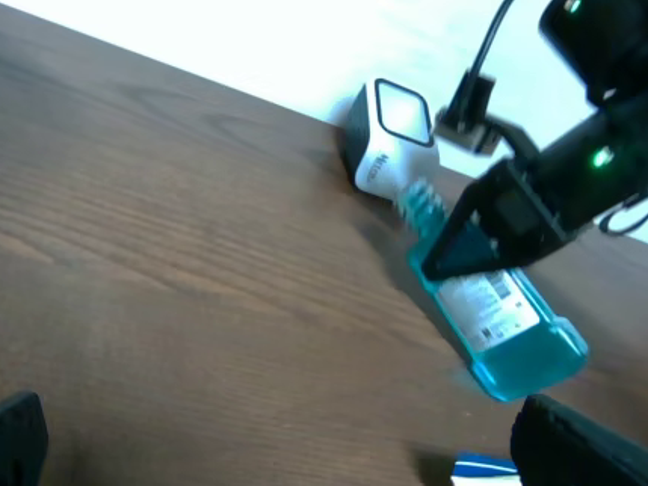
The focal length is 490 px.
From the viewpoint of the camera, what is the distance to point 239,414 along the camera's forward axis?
26.6 cm

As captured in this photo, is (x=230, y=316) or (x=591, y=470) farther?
(x=230, y=316)

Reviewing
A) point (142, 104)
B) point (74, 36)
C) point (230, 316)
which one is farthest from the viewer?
point (74, 36)

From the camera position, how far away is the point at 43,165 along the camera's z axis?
33.7 cm

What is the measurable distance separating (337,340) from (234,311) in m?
0.08

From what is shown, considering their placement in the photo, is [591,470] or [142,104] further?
[142,104]

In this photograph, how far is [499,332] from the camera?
1.198 feet

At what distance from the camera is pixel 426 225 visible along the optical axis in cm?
38.7

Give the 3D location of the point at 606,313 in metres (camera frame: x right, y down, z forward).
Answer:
(0.320, 0.080, 0.589)

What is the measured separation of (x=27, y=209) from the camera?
0.989 ft

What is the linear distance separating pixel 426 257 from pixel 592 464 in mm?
307

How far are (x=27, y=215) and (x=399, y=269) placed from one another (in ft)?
1.00

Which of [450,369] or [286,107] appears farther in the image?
[286,107]

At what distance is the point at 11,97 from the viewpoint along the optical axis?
0.38 m

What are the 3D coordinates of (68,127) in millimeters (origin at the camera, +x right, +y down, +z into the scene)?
(-208, -94, 382)

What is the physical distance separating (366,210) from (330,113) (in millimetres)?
180

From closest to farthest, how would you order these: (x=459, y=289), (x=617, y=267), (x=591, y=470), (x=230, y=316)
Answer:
(x=591, y=470), (x=230, y=316), (x=459, y=289), (x=617, y=267)

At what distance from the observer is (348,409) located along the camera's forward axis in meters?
0.31

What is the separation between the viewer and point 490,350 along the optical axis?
1.216 feet

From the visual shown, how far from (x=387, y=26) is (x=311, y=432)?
18.36 inches

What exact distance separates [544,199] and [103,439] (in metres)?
0.29

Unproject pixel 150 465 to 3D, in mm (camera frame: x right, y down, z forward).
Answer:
(-82, 106, 223)

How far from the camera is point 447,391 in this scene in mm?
362
